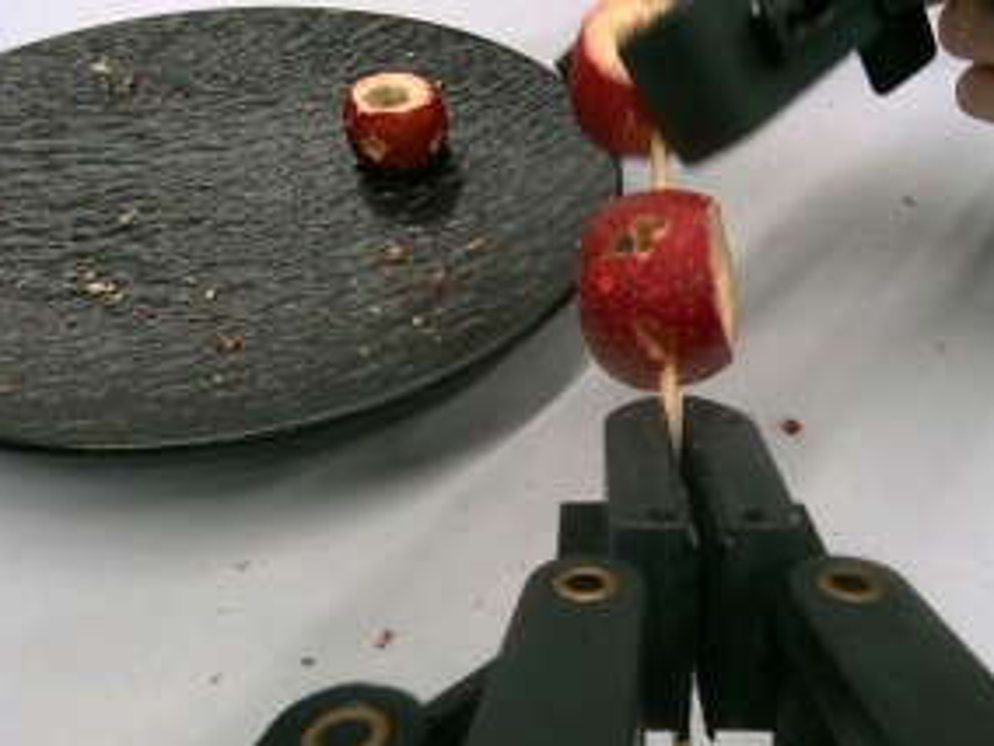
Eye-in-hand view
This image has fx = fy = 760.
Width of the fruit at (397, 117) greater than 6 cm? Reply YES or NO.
NO
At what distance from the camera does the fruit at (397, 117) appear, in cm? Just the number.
22.1
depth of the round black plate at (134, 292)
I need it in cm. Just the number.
18.9
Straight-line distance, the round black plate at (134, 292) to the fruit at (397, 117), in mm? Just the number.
87
